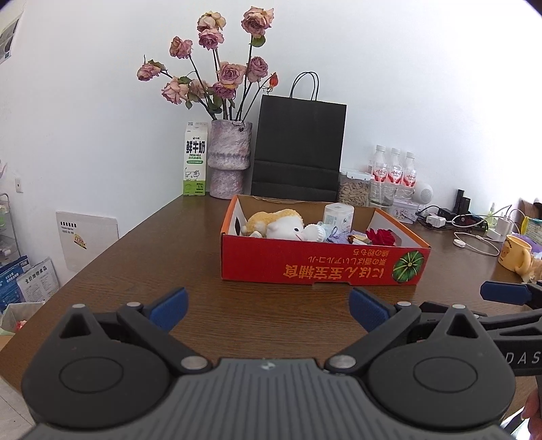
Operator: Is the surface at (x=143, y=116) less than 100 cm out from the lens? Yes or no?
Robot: Yes
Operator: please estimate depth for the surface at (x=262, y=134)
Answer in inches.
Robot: Roughly 27.3 in
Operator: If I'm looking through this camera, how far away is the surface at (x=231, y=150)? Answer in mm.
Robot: Roughly 701 mm
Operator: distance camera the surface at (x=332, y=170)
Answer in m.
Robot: Roughly 0.711 m
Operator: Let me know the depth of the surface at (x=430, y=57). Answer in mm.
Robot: Roughly 644 mm
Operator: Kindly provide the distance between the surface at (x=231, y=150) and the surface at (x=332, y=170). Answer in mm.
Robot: Roughly 298 mm
